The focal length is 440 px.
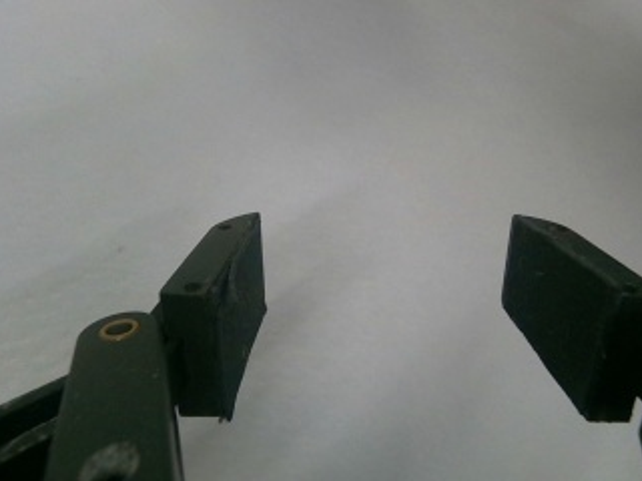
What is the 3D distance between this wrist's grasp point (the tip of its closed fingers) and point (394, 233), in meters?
0.059

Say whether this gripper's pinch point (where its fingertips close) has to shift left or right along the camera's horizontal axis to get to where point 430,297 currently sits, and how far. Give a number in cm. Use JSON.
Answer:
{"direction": "right", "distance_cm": 2.6}

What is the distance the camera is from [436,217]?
177 mm

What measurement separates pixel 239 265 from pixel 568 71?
9.74 inches

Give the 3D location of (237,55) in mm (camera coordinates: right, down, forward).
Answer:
(-34, -77, 182)

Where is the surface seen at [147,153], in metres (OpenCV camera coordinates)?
(-0.060, -0.030, 0.154)

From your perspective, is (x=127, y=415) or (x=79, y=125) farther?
(x=79, y=125)

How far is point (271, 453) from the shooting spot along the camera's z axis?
128mm

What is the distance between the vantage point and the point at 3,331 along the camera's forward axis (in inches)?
4.81

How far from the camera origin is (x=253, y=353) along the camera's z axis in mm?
137

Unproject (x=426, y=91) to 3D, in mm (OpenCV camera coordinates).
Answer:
(50, -71, 204)

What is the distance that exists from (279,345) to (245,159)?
70 mm

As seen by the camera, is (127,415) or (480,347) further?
(480,347)

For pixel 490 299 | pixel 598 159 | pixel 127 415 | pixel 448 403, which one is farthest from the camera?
pixel 598 159

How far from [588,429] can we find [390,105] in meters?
0.154

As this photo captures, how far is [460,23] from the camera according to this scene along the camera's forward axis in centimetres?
23.2

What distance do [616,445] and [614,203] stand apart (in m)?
0.116

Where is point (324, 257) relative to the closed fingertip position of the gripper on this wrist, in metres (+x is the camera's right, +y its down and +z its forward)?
(-0.014, 0.004, 0.046)

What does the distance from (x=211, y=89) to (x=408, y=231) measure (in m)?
0.095

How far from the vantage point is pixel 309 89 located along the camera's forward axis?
18.5 cm

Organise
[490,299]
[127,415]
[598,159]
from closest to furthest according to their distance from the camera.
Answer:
[127,415], [490,299], [598,159]

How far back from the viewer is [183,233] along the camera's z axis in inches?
5.76

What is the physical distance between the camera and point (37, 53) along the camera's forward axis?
15.7 centimetres

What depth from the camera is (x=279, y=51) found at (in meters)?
0.189

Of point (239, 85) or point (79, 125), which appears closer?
point (79, 125)

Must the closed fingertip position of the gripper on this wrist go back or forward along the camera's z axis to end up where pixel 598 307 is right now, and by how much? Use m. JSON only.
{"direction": "back", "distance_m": 0.040}
